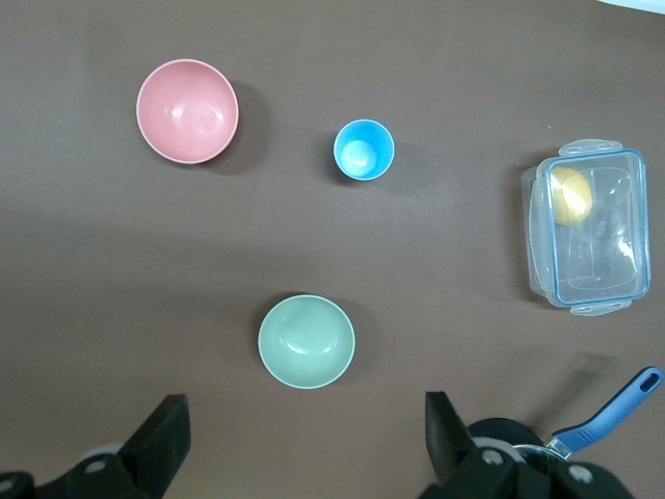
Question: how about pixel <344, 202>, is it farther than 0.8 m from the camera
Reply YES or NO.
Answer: NO

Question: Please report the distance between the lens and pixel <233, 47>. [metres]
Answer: 0.574

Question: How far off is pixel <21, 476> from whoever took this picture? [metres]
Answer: 0.099

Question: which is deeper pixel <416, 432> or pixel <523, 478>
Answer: pixel <416, 432>

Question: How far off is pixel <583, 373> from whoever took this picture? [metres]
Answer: 0.626

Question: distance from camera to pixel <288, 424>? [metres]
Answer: 0.627

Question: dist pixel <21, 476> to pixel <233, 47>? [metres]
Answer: 0.594

